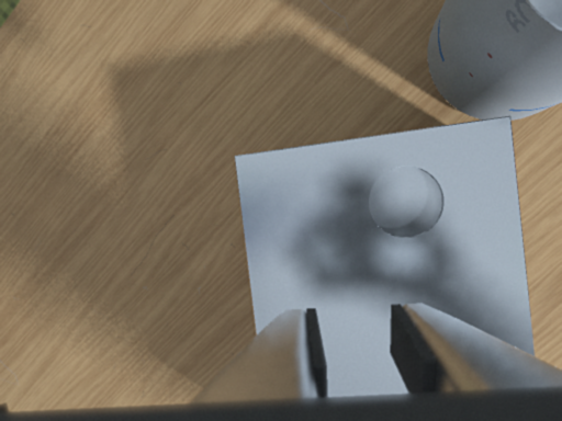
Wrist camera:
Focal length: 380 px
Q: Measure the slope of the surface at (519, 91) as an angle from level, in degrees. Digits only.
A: 90
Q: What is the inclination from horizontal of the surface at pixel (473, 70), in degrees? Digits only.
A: 90
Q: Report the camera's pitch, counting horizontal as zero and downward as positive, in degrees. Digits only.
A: 79
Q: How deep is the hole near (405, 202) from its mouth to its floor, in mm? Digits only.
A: 4
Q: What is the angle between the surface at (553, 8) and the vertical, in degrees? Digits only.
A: 45
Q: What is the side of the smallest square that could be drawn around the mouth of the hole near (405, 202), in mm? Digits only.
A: 29
